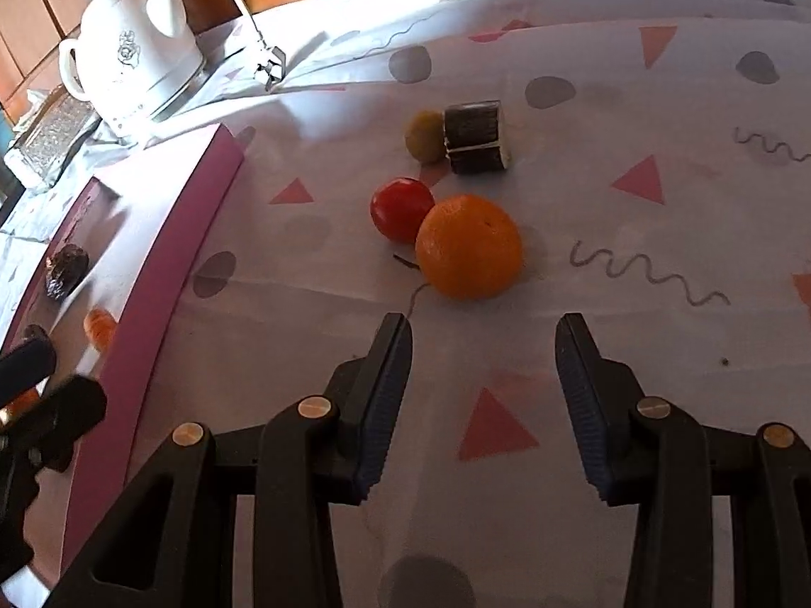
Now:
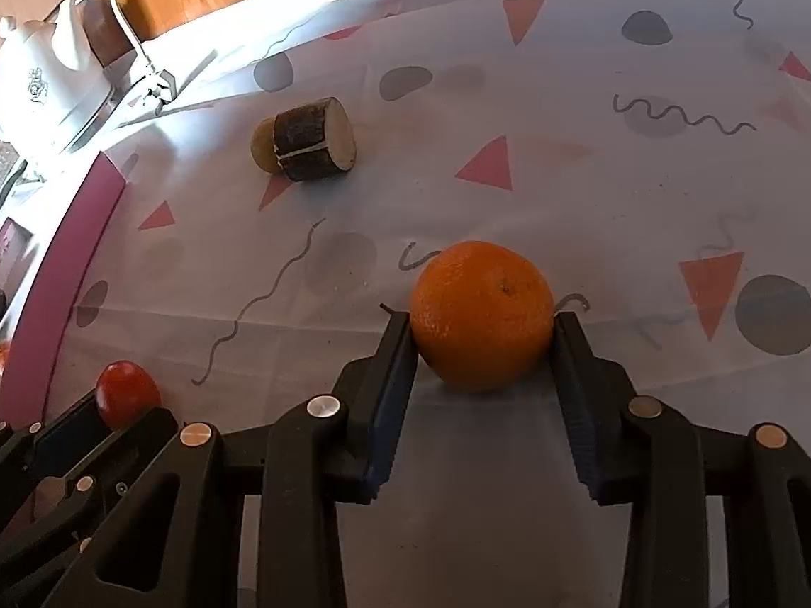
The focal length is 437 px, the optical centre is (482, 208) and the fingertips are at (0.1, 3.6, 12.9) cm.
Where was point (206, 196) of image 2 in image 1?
[347, 177]
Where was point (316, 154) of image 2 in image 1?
[487, 151]
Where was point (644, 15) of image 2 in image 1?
[756, 56]
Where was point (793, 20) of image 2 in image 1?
out of view
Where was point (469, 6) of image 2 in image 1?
[608, 28]
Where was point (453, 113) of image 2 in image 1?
[599, 127]
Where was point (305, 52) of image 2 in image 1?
[441, 49]
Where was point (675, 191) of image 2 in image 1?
[787, 216]
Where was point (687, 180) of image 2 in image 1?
[795, 207]
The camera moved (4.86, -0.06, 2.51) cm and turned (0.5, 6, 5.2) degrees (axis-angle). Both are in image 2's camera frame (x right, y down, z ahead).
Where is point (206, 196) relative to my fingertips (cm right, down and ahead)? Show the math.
Match in image 1: (347, 177)
Lens distortion: too large to triangulate
Depth ≈ 20.0 cm
Right of the camera ≈ -14.8 cm
Down from the camera ≈ -0.6 cm
From the fingertips = (right, down, depth) − fingertips = (-14.8, -0.6, 20.0) − (0.1, 3.6, 12.9) = (-14.9, -4.2, 7.1) cm
Would closing now pinch that exact spot? no
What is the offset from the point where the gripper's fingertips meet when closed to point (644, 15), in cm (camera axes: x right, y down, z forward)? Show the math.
Match in image 1: (756, 56)
Lens distortion: too large to triangulate
Depth ≈ 22.3 cm
Right of the camera ≈ 9.3 cm
Down from the camera ≈ -11.1 cm
From the fingertips = (right, down, depth) − fingertips = (9.3, -11.1, 22.3) − (0.1, 3.6, 12.9) = (9.2, -14.7, 9.4) cm
Would closing now pinch that exact spot? no
